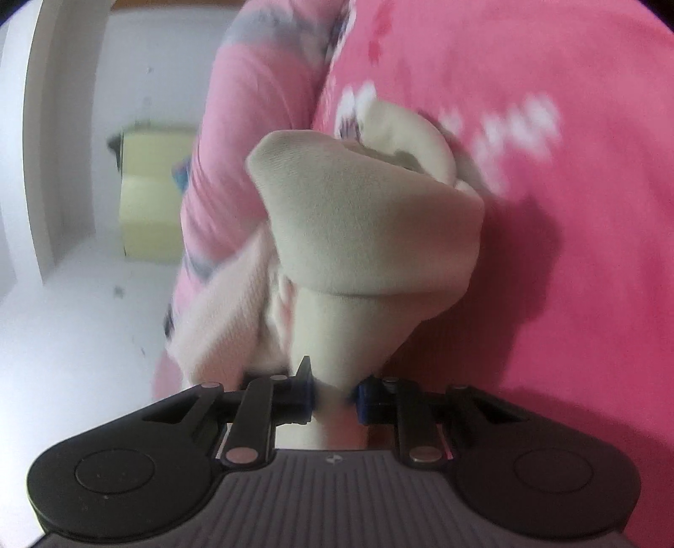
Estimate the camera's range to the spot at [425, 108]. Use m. Somewhere near 0.214m.
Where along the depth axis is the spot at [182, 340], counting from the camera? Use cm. Approximately 65.2cm.
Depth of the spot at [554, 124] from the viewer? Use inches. That's 3.6in.
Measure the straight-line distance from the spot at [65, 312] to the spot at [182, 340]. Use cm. Roughly 183.8cm in a straight line.
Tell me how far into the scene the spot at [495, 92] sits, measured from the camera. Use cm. Looks like 12.8cm.
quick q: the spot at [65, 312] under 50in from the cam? No.
